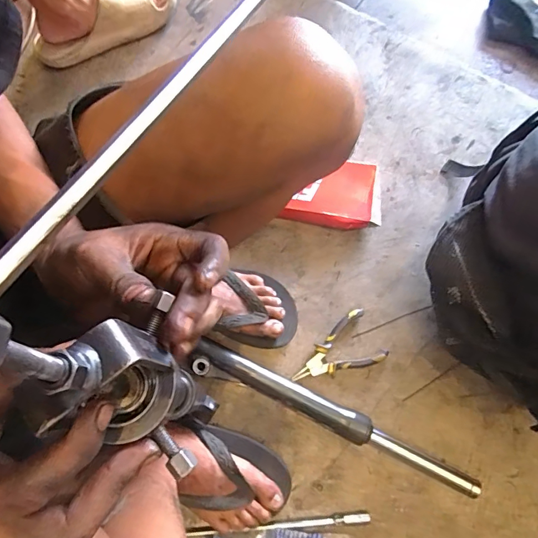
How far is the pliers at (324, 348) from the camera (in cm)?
63.9
